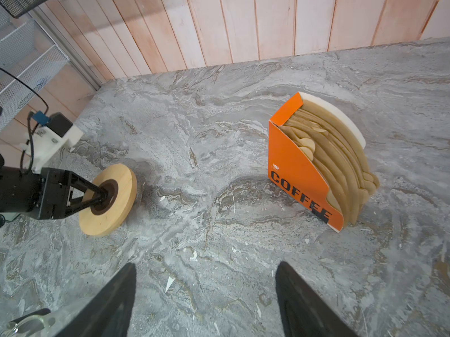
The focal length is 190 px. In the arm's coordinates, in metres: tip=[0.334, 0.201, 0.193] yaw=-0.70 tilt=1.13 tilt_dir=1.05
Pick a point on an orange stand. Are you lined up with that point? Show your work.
Orange stand: pixel (298, 175)
Where the gripper would land if it went straight down: (255, 295)
Gap right in the picture ~ 0.077 m
Gap up in the picture ~ 0.107 m
Picture right, in the arm's axes = (cos(yaw), sin(yaw)) = (cos(-0.70), sin(-0.70)) = (0.765, -0.644)
Picture up, in the arm's axes = (-sin(yaw), cos(yaw)) = (0.644, 0.765)
Move = gap right * picture right + gap up * picture up = 0.077 * (0.765, -0.644) + 0.107 * (0.644, 0.765) = (0.128, 0.032) m
New position = tip + move = (0.334, 0.201) + (0.128, 0.032) = (0.462, 0.233) m
Distance to move = sqrt(0.128**2 + 0.032**2) = 0.132 m
Lined up (within 0.02 m)? 0.132 >= 0.02, so no
